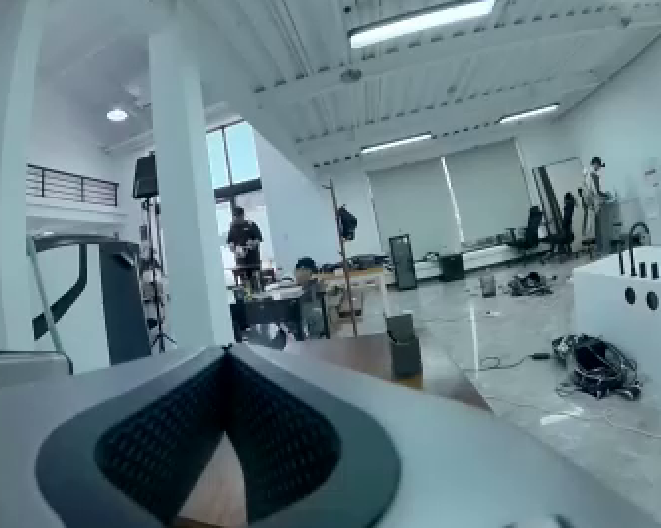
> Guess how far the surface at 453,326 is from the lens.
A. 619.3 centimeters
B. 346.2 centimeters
B. 346.2 centimeters
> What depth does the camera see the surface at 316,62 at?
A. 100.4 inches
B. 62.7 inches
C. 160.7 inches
A. 100.4 inches
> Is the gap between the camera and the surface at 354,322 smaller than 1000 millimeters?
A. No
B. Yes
A. No
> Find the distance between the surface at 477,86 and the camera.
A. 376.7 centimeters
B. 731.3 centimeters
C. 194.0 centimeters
A. 376.7 centimeters
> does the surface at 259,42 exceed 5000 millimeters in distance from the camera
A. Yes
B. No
B. No
